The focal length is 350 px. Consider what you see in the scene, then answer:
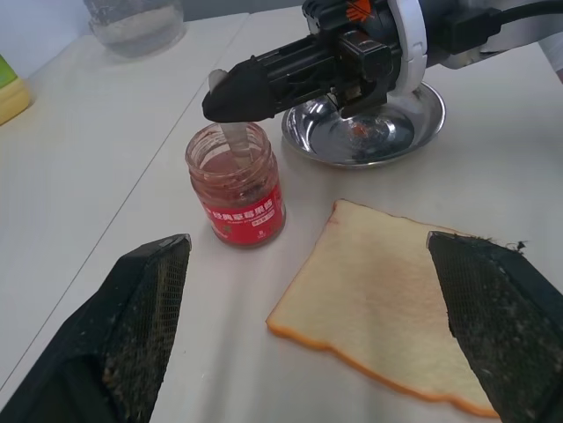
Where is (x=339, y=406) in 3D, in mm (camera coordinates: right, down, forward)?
(30, 100, 178)

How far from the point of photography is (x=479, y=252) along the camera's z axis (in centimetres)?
7.7

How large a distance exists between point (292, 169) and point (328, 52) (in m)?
0.137

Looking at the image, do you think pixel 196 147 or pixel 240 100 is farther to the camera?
pixel 196 147

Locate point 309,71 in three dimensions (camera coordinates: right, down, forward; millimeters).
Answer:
(14, -73, 179)

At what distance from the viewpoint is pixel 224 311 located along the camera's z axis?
22.9 centimetres

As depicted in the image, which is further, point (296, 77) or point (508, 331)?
point (296, 77)

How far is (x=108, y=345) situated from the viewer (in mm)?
57

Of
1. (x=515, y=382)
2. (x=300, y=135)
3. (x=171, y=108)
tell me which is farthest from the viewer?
(x=171, y=108)

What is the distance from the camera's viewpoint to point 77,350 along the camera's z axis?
56 mm

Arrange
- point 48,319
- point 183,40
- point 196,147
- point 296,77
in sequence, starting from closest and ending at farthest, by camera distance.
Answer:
point 296,77, point 196,147, point 48,319, point 183,40

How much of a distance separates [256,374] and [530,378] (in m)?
0.161

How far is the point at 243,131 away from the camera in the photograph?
8.41 inches

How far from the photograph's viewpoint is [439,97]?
0.295 meters

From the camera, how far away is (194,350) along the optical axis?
216mm

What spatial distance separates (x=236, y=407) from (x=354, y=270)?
0.342 ft

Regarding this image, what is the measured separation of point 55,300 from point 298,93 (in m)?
0.240

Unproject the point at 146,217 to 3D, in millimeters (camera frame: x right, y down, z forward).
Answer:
(-119, 3, 307)

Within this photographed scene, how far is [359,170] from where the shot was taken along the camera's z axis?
0.939ft

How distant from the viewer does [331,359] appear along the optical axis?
0.195 meters

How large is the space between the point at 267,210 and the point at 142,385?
0.174m

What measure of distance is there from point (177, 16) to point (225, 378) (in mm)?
563
